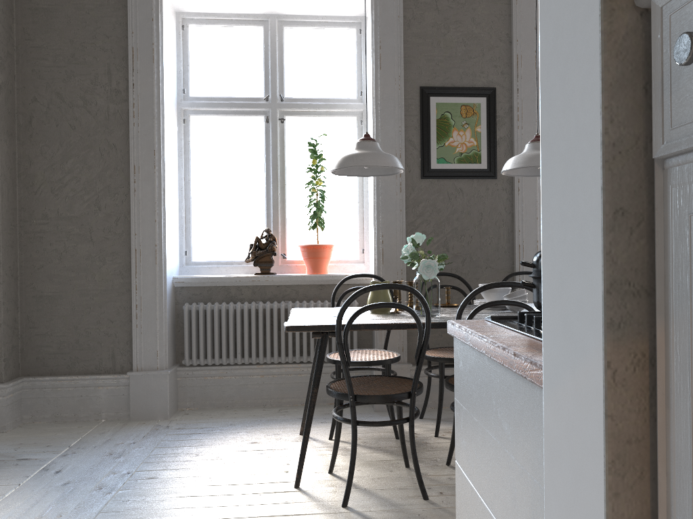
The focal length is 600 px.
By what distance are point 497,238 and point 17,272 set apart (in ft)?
10.2

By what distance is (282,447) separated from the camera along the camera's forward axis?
3.22 m

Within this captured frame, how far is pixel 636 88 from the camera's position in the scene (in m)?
0.62

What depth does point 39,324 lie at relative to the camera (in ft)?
12.4

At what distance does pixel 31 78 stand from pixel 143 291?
152 centimetres

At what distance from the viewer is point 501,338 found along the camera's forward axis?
1.20m

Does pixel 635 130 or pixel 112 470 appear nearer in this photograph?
pixel 635 130

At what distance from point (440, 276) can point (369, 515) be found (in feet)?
6.41

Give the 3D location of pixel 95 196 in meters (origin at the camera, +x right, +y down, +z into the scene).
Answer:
(-1.76, -0.40, 3.82)

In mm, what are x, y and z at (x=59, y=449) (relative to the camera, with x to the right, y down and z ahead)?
(-1685, 1027, 3232)

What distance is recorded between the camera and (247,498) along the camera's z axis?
8.37 feet

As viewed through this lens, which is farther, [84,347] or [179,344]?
[179,344]

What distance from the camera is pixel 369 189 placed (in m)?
4.23

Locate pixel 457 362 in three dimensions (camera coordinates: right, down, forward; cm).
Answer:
(21, 26, 150)

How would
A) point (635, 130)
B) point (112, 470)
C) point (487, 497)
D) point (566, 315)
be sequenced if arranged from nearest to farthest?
point (635, 130), point (566, 315), point (487, 497), point (112, 470)

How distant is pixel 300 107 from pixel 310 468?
8.34 feet

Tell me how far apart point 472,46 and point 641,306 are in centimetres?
375

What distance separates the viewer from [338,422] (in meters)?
2.80

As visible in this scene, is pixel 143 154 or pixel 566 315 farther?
pixel 143 154

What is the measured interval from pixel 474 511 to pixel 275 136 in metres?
3.40

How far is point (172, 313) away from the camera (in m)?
4.02

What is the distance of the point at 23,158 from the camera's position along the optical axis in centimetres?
378

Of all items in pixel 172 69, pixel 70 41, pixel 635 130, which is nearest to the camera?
pixel 635 130
